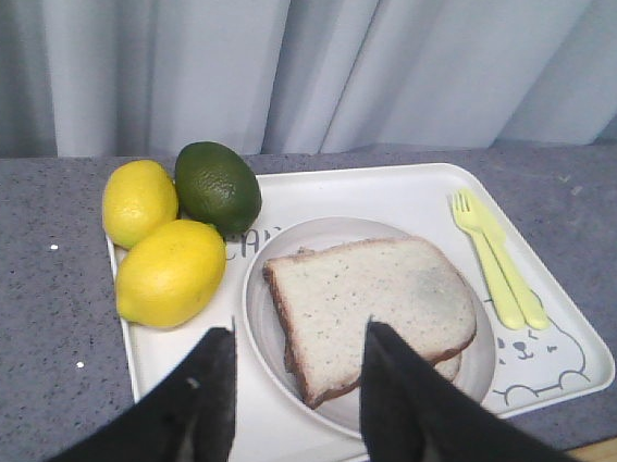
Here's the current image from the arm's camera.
Is the lemon seen at (140, 199) small enough across to fit between gripper fingers set to 4 inches?
[A] Yes [B] No
Answer:
A
right or left: where does the lemon seen at (140, 199) have to go to get to the white tray seen at (562, 362)?
[A] left [B] right
Answer:
B
Is the white tray seen at (562, 362) down or up from the lemon seen at (140, 199), going by the image?
[A] down [B] up
Answer:
A
Versus the round white plate seen at (317, 234), is the lemon seen at (140, 199) further right or further left in the image?
[A] left [B] right
Answer:
A
